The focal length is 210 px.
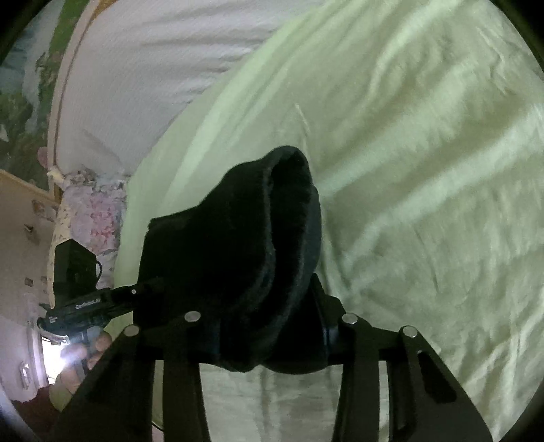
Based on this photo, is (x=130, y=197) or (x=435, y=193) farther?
(x=130, y=197)

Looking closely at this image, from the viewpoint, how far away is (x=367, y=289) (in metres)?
0.124

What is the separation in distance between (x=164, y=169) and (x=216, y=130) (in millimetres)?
166

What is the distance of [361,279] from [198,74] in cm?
46.8

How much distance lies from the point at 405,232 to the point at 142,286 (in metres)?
0.232

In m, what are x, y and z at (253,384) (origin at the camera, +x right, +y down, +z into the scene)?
(-0.016, 0.157, 0.163)

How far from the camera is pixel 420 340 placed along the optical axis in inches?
2.24

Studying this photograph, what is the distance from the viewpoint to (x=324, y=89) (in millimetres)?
200

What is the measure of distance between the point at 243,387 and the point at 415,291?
7.31 inches

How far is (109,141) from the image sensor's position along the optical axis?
43.6 cm

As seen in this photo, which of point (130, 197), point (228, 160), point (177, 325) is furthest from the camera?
point (130, 197)

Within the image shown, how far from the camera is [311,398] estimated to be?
0.122m

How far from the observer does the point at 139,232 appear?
1.448 feet

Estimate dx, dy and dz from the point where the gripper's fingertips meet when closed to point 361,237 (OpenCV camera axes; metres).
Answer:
(0.064, -0.028, 0.007)

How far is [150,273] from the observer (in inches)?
7.68

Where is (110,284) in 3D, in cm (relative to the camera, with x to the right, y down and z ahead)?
(-51.7, 19.3, 51.7)

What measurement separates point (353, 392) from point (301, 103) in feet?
0.875

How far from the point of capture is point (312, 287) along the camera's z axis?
9.6 centimetres

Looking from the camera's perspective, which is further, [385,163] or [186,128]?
[186,128]

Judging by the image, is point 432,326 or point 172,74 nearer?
point 432,326

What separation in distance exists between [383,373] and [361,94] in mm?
241

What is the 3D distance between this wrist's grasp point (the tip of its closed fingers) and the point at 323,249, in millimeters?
51

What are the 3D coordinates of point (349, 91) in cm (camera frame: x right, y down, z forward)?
(8.5, -14.2, 17.6)

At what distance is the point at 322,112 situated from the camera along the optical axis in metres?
0.196

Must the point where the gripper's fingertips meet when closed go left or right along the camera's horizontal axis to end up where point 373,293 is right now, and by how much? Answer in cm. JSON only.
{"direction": "right", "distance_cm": 6.8}

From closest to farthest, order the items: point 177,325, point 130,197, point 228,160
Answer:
point 177,325 → point 228,160 → point 130,197

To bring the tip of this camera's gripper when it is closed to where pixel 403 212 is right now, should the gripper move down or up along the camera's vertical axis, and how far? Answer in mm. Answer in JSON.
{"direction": "up", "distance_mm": 45}
